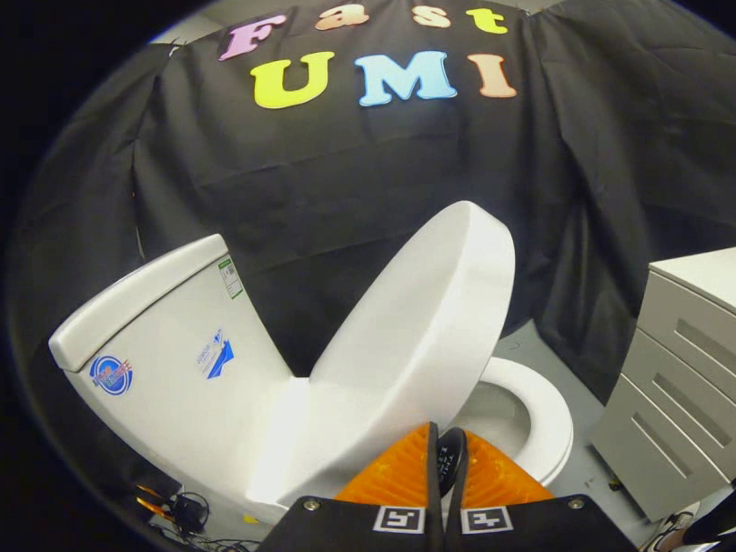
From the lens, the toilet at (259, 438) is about 31.8 centimeters away.
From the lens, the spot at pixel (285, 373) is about 47.1 centimeters away.
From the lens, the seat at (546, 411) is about 29.9 centimeters away.
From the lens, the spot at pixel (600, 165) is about 72.3 centimeters away.
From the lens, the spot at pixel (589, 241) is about 84.9 centimeters away.
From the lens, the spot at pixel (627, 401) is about 34.5 centimeters away.
